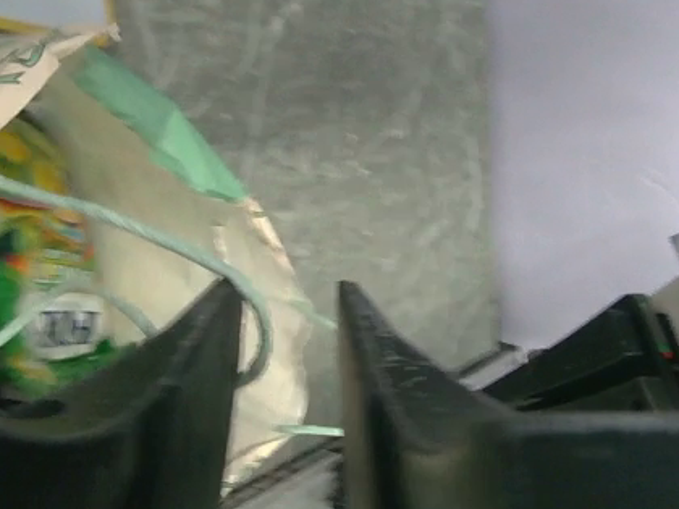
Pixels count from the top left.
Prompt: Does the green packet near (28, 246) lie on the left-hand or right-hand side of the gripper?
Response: Left

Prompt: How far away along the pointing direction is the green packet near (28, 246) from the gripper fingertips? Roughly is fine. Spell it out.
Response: Eleven centimetres

